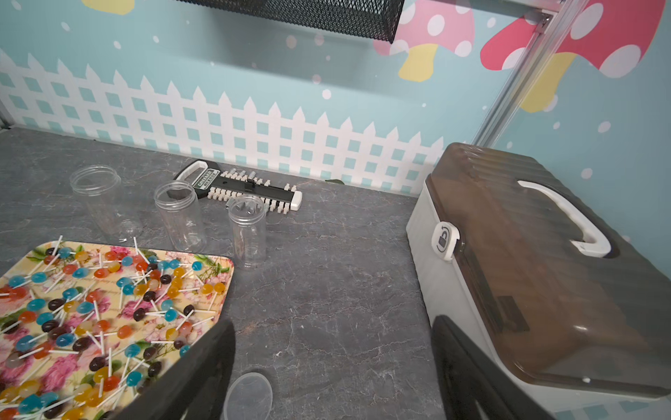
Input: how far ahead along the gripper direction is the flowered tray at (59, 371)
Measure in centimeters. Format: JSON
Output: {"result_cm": 9.7}
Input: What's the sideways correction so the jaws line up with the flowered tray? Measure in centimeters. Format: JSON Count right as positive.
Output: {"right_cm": -31.5}
